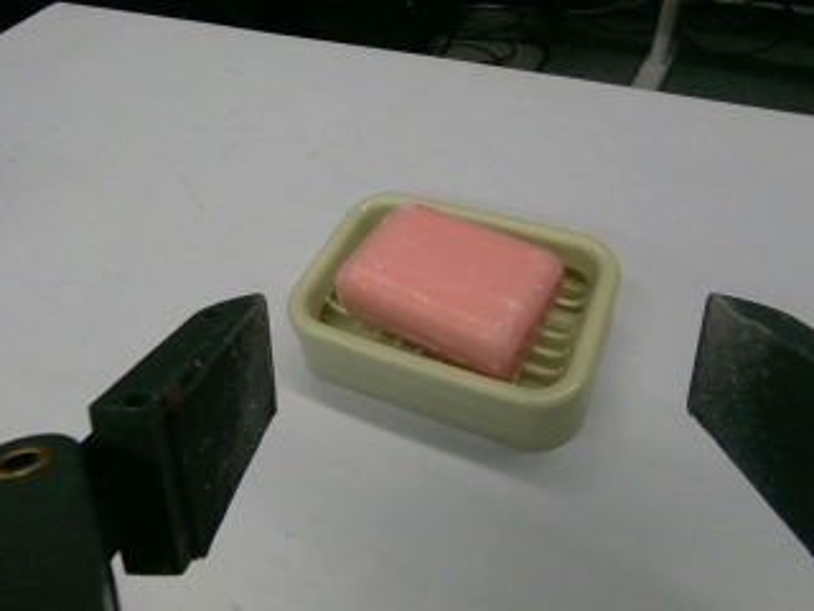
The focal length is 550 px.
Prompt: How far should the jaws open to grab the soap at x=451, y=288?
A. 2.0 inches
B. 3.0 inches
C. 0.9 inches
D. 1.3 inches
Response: B.

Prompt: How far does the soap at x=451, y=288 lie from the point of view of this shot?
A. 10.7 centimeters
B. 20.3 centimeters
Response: B.

